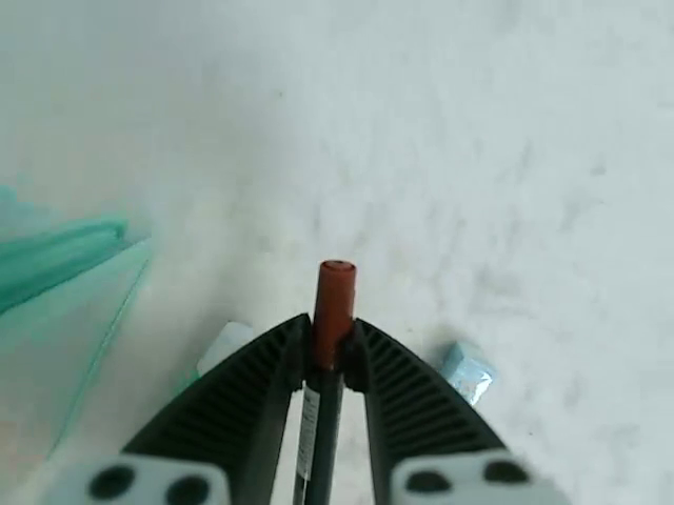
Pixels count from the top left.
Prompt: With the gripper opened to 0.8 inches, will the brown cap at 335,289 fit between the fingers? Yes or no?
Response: yes

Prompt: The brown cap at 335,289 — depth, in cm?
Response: 12.7 centimeters

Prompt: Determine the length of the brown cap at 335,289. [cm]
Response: 3.0 centimeters

